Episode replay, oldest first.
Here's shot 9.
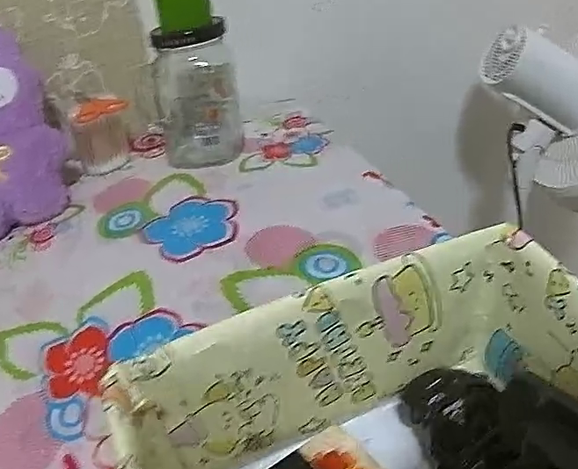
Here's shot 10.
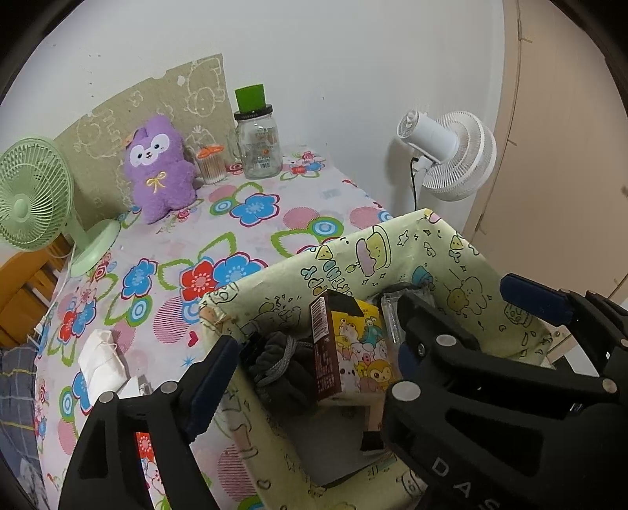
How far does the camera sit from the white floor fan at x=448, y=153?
51.8 centimeters.
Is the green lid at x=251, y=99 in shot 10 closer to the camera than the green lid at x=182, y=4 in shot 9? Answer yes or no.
Yes.
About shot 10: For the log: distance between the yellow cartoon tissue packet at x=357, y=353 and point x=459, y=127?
68.0 centimeters.
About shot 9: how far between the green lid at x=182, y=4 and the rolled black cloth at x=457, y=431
41.3 centimeters.
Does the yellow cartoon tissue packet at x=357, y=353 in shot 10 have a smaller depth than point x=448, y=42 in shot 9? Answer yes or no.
Yes.
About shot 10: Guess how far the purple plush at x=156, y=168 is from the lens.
34.3 centimeters.
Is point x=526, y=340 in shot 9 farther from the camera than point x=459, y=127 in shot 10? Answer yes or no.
No.
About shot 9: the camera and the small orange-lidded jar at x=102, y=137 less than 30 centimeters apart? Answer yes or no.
No.
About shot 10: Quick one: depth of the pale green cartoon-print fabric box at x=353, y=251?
17.2 centimeters.
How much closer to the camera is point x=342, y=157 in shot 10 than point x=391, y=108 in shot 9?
11.4 centimeters.
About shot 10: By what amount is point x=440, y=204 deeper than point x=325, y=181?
58.1 centimeters.
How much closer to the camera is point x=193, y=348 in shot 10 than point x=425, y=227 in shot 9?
19.4 centimeters.
